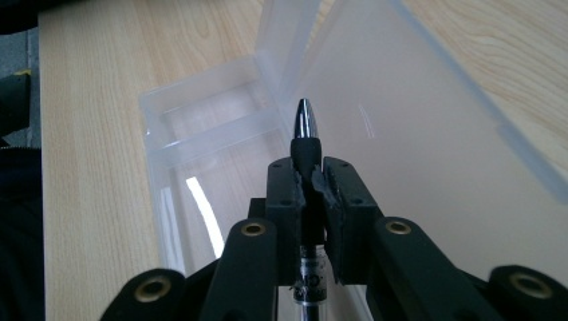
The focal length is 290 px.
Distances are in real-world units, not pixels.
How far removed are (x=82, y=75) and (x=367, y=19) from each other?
20.4 cm

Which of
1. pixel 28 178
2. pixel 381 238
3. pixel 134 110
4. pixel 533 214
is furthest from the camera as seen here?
pixel 28 178

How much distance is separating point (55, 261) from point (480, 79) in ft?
0.810

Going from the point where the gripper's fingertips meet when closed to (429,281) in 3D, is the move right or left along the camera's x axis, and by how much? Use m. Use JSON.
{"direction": "right", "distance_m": 0.018}

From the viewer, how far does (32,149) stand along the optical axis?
0.977 feet

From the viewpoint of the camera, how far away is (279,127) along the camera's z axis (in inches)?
6.54

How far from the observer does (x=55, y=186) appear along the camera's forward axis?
0.547 ft

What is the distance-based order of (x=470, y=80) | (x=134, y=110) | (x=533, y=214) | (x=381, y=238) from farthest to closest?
(x=134, y=110), (x=470, y=80), (x=533, y=214), (x=381, y=238)

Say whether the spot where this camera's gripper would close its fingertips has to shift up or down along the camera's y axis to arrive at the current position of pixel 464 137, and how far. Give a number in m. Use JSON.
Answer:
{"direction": "up", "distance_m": 0.019}

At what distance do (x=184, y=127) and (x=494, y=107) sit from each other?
0.174 m

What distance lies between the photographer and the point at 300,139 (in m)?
0.097

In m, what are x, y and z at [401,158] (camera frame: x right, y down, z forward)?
(0.060, -0.001, 0.148)

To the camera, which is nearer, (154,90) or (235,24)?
(154,90)

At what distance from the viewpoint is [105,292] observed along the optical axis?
0.449 ft

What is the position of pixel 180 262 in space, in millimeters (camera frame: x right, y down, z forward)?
(-49, 49, 139)

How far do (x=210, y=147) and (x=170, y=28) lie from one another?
115 mm

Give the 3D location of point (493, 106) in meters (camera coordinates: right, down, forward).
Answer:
(0.112, -0.029, 0.155)

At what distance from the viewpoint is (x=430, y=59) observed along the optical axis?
6.86 inches

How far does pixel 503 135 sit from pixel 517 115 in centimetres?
1.6

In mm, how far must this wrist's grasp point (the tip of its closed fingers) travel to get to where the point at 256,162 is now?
52

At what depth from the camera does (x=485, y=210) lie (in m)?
0.132

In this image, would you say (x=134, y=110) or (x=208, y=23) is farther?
(x=208, y=23)

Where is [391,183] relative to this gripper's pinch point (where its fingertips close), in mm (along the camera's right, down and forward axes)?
(44, 5, 31)

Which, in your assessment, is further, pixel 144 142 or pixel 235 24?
pixel 235 24

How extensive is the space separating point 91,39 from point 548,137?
303mm

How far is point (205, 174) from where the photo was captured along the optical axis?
0.159 m

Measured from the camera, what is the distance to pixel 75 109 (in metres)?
0.193
